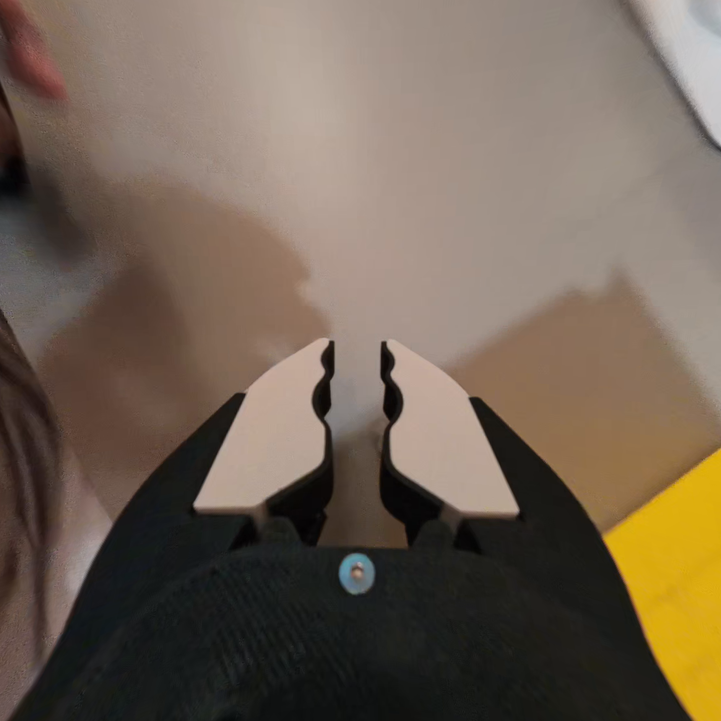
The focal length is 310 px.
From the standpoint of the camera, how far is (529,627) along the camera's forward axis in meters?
0.04

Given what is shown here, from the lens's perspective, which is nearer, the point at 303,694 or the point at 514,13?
the point at 303,694

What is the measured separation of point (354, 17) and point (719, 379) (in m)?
0.36

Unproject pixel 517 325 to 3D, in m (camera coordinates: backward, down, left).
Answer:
(-0.208, -0.024, -0.106)

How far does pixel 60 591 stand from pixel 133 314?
0.23m

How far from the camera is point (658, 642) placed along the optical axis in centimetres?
12.7

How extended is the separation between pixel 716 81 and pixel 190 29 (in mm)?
375

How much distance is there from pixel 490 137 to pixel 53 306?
302 millimetres

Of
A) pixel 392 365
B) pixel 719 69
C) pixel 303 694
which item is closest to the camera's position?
pixel 303 694

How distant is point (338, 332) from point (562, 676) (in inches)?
6.80

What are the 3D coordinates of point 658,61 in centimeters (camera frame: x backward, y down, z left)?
(-23.0, -22.3, -22.3)

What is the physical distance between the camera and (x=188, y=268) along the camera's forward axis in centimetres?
19.2

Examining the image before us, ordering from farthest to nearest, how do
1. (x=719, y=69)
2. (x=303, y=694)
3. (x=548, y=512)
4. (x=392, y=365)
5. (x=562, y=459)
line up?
(x=719, y=69) > (x=562, y=459) > (x=392, y=365) > (x=548, y=512) > (x=303, y=694)

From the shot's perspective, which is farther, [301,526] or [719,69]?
[719,69]

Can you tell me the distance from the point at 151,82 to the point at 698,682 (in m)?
0.40

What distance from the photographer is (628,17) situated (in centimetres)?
22.9

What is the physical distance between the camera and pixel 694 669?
0.11 m

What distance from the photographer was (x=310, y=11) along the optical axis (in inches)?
8.15

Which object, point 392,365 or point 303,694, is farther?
point 392,365

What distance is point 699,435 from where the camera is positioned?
8.33 inches

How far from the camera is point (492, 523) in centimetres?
6.2

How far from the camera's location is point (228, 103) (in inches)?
7.84

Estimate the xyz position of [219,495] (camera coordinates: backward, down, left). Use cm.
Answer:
(-6.6, 2.9, 3.0)
